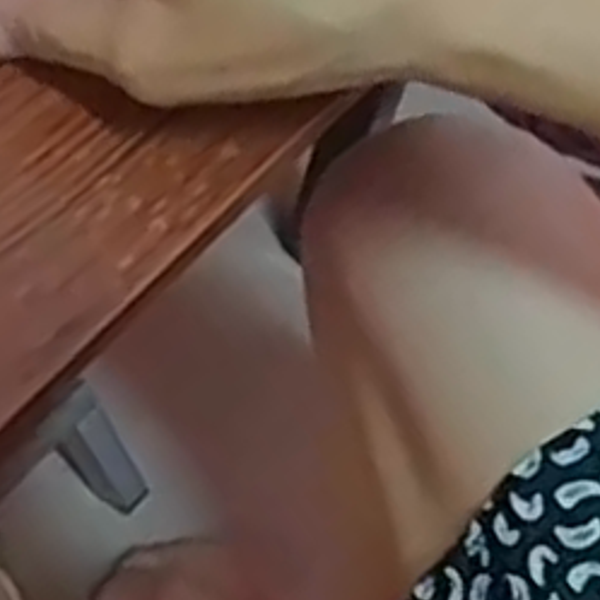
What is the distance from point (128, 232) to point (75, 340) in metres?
0.031

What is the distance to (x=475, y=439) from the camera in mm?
459

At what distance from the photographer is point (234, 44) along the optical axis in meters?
0.308

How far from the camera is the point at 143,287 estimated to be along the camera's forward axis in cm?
34.0

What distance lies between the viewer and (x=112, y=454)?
0.818 m

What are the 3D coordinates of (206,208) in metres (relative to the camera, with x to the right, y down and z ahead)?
(-0.023, -0.022, 0.350)

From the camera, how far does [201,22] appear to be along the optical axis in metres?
0.307

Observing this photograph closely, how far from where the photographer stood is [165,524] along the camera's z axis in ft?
2.826

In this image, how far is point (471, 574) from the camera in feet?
1.508

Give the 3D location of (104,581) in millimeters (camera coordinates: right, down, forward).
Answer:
(-110, 158, 806)

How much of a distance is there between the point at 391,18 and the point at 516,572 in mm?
203

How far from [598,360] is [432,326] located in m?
0.051

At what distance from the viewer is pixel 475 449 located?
0.461 metres

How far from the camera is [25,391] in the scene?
1.066 ft

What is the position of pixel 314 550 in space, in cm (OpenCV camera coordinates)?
(0.7, 13.5, 78.7)

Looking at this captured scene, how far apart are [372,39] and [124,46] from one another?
0.055m
